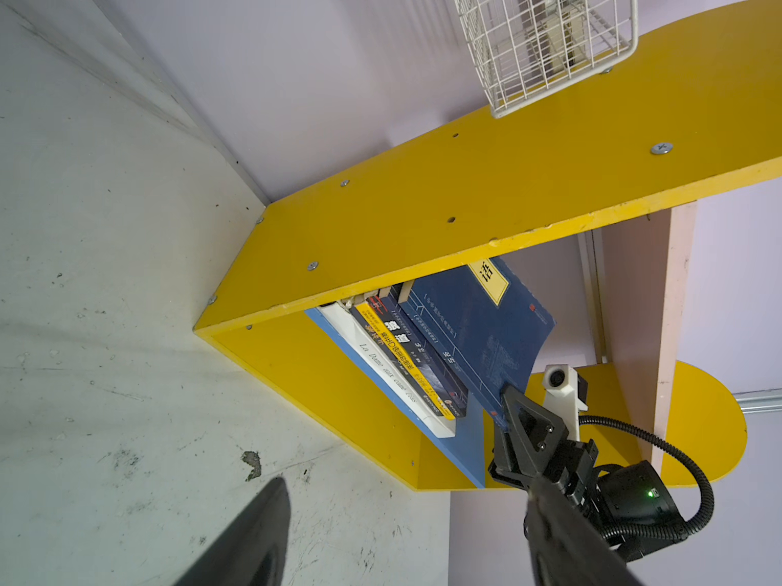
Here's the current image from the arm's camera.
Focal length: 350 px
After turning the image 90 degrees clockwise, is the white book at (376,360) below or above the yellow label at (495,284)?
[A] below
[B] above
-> B
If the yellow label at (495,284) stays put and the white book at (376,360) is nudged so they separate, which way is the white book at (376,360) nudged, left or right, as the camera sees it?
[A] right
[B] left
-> B
